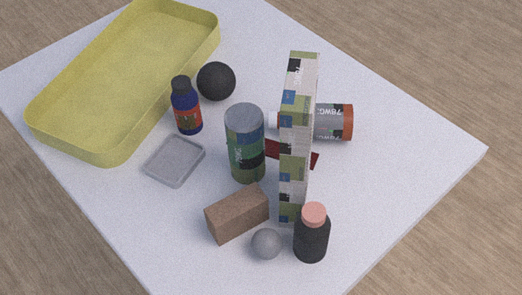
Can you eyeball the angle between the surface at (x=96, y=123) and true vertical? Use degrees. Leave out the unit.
90
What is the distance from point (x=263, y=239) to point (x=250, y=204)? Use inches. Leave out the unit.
2
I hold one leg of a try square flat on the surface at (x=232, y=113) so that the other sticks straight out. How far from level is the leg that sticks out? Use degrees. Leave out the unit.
90
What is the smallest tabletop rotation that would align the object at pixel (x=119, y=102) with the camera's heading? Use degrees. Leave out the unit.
28
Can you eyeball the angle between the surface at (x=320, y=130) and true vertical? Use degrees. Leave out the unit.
22
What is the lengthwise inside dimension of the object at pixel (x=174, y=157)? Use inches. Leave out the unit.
3
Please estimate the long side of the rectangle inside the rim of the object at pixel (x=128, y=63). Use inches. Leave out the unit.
14
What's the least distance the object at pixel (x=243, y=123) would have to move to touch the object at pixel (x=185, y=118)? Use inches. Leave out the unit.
3
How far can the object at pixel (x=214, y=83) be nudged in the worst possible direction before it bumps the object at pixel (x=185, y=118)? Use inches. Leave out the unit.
1
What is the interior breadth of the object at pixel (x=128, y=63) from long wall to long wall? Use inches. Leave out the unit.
7
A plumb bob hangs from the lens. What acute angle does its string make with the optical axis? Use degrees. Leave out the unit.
37
